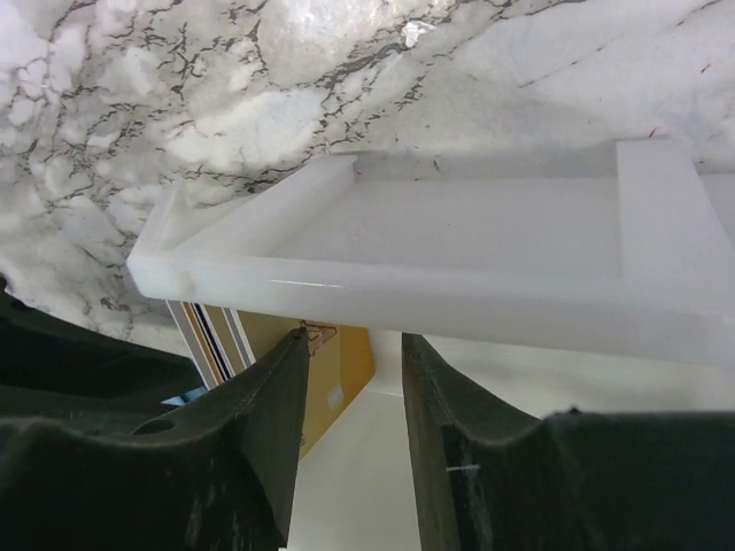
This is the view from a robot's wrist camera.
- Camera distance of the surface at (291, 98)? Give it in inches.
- 5.9 inches
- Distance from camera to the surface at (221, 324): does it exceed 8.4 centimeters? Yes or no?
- yes
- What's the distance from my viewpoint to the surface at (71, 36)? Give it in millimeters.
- 172 millimeters
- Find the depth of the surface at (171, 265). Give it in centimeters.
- 9.6 centimeters
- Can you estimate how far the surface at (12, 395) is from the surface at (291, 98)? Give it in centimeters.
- 14.1 centimeters
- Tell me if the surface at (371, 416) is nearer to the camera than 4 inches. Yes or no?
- no
